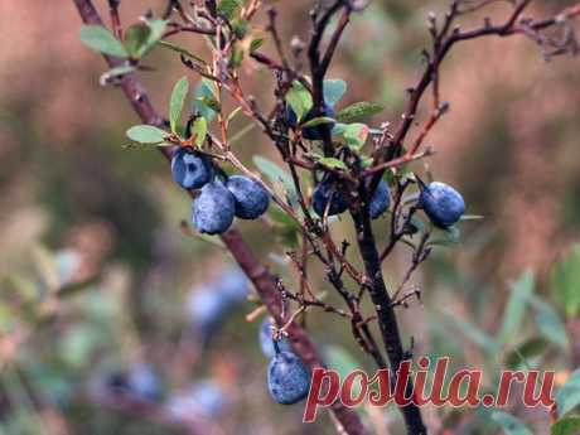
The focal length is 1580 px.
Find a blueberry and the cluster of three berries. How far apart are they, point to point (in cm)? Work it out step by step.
Blueberry: pixel (288, 378), depth ~ 34.3 cm
Cluster of three berries: pixel (217, 193), depth ~ 32.6 cm
Difference in the image plane ~ 4.2 cm
Depth difference = 34.3 - 32.6 = 1.7 cm
Straight-line distance = sqrt(difference in the image plane**2 + depth difference**2) = sqrt(4.2**2 + 1.7**2) = 4.5 cm
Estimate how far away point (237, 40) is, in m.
0.321
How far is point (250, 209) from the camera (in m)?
0.331
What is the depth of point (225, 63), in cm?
31.6
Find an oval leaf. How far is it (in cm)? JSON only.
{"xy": [178, 101], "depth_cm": 33.7}
